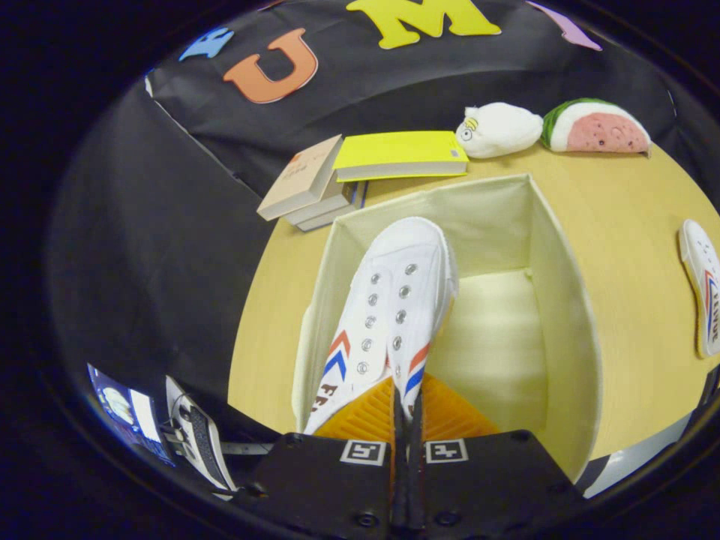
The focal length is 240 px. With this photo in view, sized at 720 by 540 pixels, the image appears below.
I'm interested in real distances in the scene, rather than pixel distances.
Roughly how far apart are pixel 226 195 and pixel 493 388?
1.03m

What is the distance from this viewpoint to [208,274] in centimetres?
74.9

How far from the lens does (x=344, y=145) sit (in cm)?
47.7

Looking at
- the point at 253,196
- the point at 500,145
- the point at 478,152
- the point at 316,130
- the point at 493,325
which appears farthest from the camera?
the point at 253,196

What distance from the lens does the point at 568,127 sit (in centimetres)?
24.0

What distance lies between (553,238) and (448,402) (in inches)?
5.92

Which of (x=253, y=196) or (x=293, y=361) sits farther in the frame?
(x=253, y=196)

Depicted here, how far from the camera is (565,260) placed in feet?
0.38

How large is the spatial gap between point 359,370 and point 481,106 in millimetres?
776

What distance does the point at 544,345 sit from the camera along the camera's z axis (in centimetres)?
20.1

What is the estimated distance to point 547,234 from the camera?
5.78 inches

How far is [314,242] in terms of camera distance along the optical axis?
1.773 feet

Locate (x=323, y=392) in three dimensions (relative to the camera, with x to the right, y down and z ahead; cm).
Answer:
(-2.6, 8.5, 13.0)

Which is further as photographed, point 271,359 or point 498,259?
point 271,359

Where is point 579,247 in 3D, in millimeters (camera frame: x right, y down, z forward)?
(297, -40, 229)

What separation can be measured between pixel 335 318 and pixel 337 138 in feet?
1.78

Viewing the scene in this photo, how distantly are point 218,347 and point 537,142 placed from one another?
1184mm

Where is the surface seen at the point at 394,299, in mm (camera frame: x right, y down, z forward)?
(20, 20, 143)

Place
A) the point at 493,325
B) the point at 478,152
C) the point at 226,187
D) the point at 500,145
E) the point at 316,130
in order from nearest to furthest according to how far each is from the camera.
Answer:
1. the point at 493,325
2. the point at 500,145
3. the point at 478,152
4. the point at 316,130
5. the point at 226,187

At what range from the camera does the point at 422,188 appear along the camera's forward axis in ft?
1.49

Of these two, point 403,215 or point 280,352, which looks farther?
point 280,352

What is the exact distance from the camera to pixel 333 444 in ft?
0.20

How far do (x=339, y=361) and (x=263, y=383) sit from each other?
0.38 m
